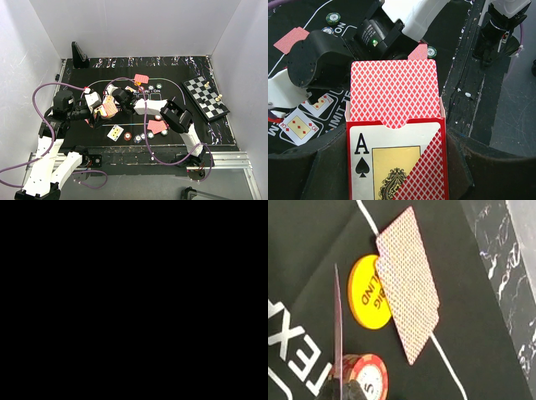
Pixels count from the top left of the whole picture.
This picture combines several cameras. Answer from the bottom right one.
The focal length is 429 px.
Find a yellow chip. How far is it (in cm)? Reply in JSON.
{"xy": [365, 291], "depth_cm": 27.7}
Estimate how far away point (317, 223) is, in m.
0.247
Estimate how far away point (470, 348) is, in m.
0.411
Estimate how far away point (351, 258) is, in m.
0.271
